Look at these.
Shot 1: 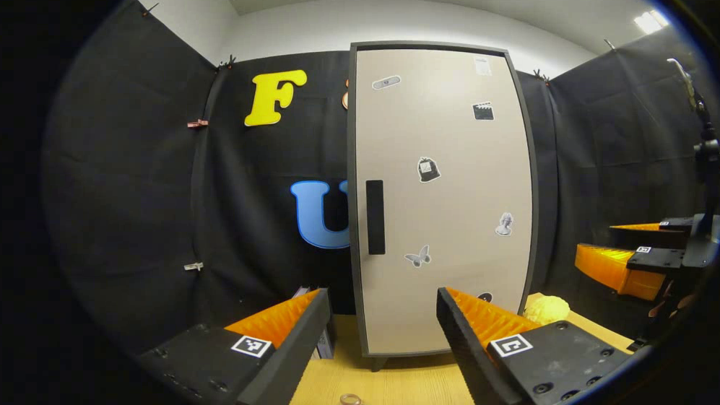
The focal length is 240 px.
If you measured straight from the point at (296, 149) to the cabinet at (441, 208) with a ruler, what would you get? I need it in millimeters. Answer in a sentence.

In the real scene, the point at (296, 149) and the cabinet at (441, 208) are separated by 698 millimetres, point to point.

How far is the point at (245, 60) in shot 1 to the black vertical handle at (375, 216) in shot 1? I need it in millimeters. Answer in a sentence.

distance from the point at (245, 60) in shot 1 to the black vertical handle at (375, 216) in shot 1 is roughly 1194 millimetres

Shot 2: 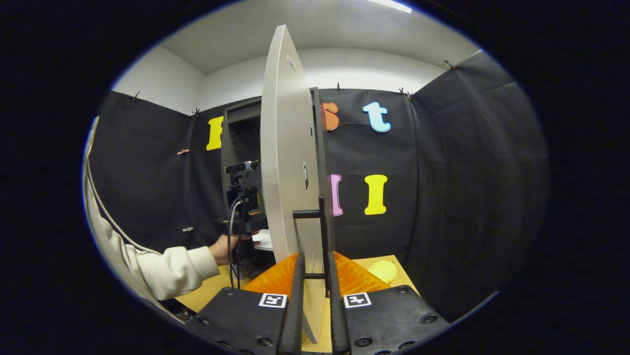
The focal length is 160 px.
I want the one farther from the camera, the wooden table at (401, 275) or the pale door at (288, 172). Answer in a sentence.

Checking the wooden table at (401, 275) against the pale door at (288, 172), the farther from the camera turns out to be the wooden table.

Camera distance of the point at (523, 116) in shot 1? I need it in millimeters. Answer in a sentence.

The point at (523, 116) in shot 1 has a depth from the camera of 357 millimetres.

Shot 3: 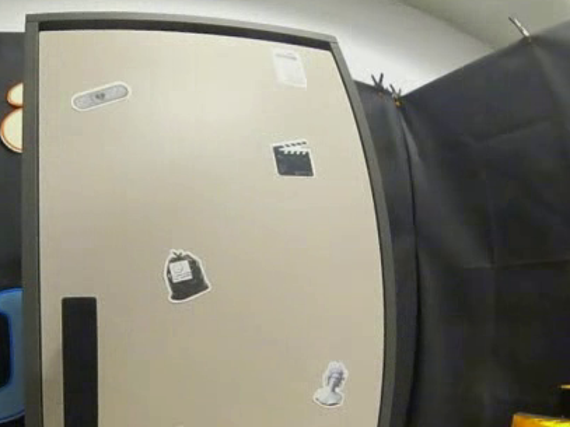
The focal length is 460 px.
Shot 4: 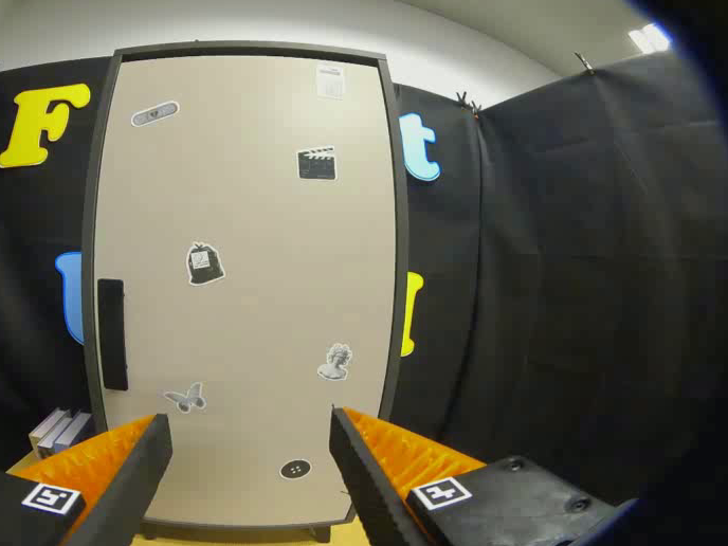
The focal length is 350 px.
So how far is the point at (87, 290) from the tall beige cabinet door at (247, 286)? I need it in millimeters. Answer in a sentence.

The distance of the point at (87, 290) from the tall beige cabinet door at (247, 286) is about 182 millimetres.

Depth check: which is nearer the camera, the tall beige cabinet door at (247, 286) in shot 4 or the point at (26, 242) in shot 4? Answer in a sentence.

Of the two, the tall beige cabinet door at (247, 286) in shot 4 and the point at (26, 242) in shot 4, the one nearest the camera is the tall beige cabinet door at (247, 286) in shot 4.

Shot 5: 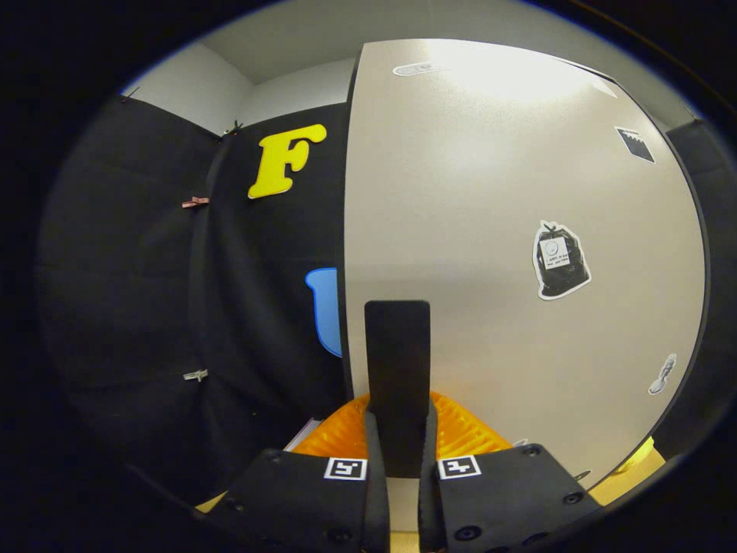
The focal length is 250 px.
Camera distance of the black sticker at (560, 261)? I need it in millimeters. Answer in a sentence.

From the lens, the black sticker at (560, 261) is about 116 millimetres away.

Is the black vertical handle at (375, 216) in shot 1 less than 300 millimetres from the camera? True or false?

false

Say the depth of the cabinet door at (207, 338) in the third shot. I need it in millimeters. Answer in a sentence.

The camera sees the cabinet door at (207, 338) in the third shot at a depth of 385 millimetres.

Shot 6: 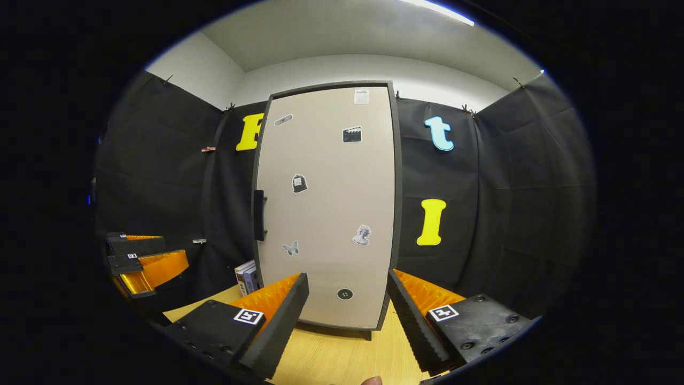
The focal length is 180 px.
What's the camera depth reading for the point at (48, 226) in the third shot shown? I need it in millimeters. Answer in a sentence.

The camera sees the point at (48, 226) in the third shot shown at a depth of 351 millimetres.

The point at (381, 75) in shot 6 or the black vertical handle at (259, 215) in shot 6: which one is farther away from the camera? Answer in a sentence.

Of the point at (381, 75) in shot 6 and the black vertical handle at (259, 215) in shot 6, the one farther from the camera is the point at (381, 75) in shot 6.

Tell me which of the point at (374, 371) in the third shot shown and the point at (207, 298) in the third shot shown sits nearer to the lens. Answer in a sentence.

Of the point at (374, 371) in the third shot shown and the point at (207, 298) in the third shot shown, the camera is closer to the point at (207, 298) in the third shot shown.

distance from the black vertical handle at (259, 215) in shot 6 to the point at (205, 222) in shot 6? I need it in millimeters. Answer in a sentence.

Going straight from the black vertical handle at (259, 215) in shot 6 to the point at (205, 222) in shot 6 covers 849 millimetres.

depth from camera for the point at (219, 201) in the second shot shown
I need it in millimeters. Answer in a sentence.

From the lens, the point at (219, 201) in the second shot shown is about 895 millimetres away.

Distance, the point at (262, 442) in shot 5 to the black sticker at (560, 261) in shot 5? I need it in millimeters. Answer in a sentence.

The point at (262, 442) in shot 5 and the black sticker at (560, 261) in shot 5 sit about 1090 millimetres from each other.

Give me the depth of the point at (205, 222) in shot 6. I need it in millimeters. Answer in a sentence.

The point at (205, 222) in shot 6 has a depth from the camera of 855 millimetres.

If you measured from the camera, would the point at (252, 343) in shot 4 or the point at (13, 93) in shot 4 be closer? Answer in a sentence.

Weighing the point at (252, 343) in shot 4 against the point at (13, 93) in shot 4 for camera distance, the nearer is the point at (252, 343) in shot 4.

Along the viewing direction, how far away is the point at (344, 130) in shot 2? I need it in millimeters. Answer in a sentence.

The z-distance from the camera to the point at (344, 130) in shot 2 is 934 millimetres.

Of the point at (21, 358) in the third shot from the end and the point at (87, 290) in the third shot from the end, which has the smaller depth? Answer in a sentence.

Of the point at (21, 358) in the third shot from the end and the point at (87, 290) in the third shot from the end, the lower depth value goes to the point at (87, 290) in the third shot from the end.

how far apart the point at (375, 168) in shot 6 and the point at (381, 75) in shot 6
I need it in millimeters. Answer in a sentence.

Between the point at (375, 168) in shot 6 and the point at (381, 75) in shot 6, the distance is 1167 millimetres.

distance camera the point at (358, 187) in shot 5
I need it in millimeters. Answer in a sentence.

The photo places the point at (358, 187) in shot 5 at a depth of 150 millimetres.

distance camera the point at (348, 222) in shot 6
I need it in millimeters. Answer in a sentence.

The camera sees the point at (348, 222) in shot 6 at a depth of 367 millimetres.

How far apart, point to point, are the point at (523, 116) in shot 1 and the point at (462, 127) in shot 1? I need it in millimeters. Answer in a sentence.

From the point at (523, 116) in shot 1 to the point at (462, 127) in shot 1 it is 149 millimetres.

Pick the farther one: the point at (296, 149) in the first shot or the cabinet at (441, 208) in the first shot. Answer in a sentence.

Of the point at (296, 149) in the first shot and the cabinet at (441, 208) in the first shot, the one sitting further away is the point at (296, 149) in the first shot.

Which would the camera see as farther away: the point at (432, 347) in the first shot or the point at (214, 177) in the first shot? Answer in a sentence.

Ranking the point at (432, 347) in the first shot and the point at (214, 177) in the first shot by depth, the farther comes out as the point at (214, 177) in the first shot.

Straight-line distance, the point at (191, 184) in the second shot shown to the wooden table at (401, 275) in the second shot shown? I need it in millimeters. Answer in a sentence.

From the point at (191, 184) in the second shot shown to the wooden table at (401, 275) in the second shot shown it is 1409 millimetres.

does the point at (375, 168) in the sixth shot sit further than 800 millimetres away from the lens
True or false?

false

